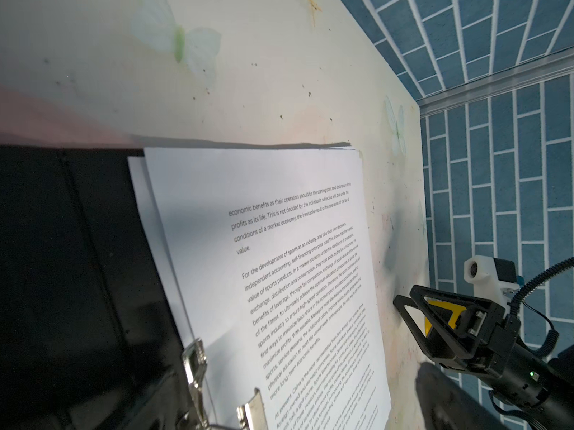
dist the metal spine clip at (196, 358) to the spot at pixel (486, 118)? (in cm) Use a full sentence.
The Euclidean distance from the metal spine clip at (196, 358) to the spot at pixel (486, 118) measures 71.5 centimetres.
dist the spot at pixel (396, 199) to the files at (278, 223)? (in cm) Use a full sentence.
The Euclidean distance from the spot at pixel (396, 199) to the files at (278, 223) measures 28.6 centimetres.
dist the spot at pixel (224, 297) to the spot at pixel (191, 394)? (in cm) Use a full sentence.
The Euclidean distance from the spot at pixel (224, 297) to the spot at pixel (191, 394) measures 4.0 centimetres.
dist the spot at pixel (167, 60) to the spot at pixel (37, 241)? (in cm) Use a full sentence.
The Euclidean distance from the spot at pixel (167, 60) to the spot at pixel (37, 241) measures 8.4 centimetres.
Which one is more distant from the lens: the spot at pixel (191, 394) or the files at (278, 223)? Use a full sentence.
Between the spot at pixel (191, 394) and the files at (278, 223), the object deeper in the scene is the files at (278, 223).
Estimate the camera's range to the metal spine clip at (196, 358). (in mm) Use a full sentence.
The z-distance from the camera to the metal spine clip at (196, 358) is 105 millimetres.
